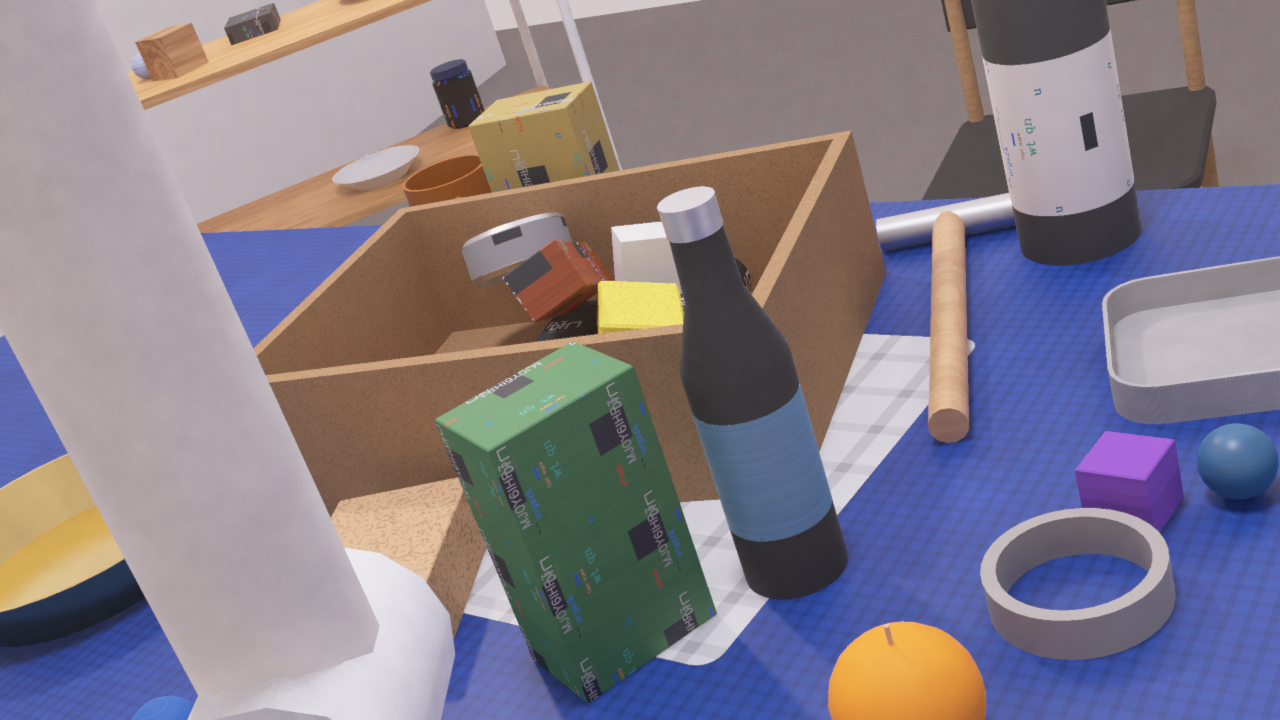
I'd like to know which is nearer the camera: the box at pixel (556,279) or the ball at pixel (1237,461).

the ball

Where along the depth axis is the cube at pixel (1132,477), counting from the camera?

750 mm

Depth check: is point (192,259) in front of the hammer at pixel (947,297) from the camera's point of view?

yep

Estimate the distance between the camera and point (993,192).

2362 mm

